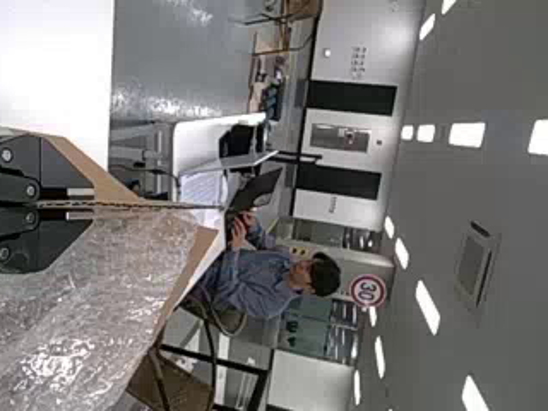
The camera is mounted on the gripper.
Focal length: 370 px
- Can you see whether the spot at (514, 67) or the spot at (326, 218) is farther from the camera?
= spot at (326, 218)
- How much distance lies between the spot at (182, 71) and the spot at (382, 89), point to point (meters)? A rough figure will do. Digits only.
= 7.5
- Give the depth of the spot at (247, 119) relative to the camera. Report lengths in meters. A rough figure will do. Digits only.
= 1.7
- Give me the range from the camera to the spot at (382, 89). Report lengths in meters. A rough figure will do. Digits only.
= 9.2
- What is the distance between the spot at (247, 119) and the spot at (406, 180), measured point to point (meters)? A rough figure will do. Digits only.
= 6.8
- farther from camera: the spot at (406, 180) than the spot at (182, 71)? True or false?
= True.
- I'm wondering how far the spot at (326, 218) is from the spot at (427, 302). Report lengths in meters. A rough figure will do. Digits only.
= 5.0
